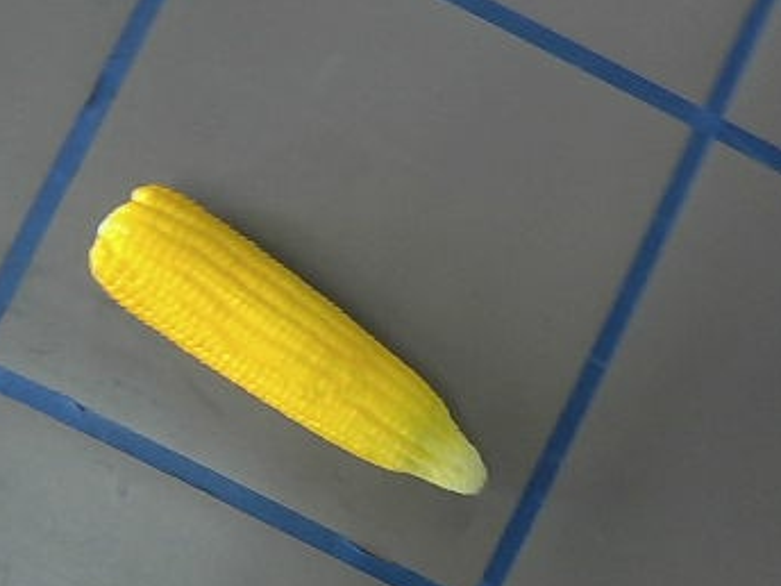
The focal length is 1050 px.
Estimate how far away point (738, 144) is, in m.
0.468
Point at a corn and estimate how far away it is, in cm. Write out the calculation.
Location: (171, 262)
Edge pixels: (105, 218), (484, 480)
Span in the image = √((484 − 105)² + (480 − 218)²) = 461 px
True span ≈ 18.5 cm
Distance from the camera = focal length × true span / span in the image = 1050 × 18.5 / 461 = 42.1 cm
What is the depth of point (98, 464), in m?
0.448
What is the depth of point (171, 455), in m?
0.451
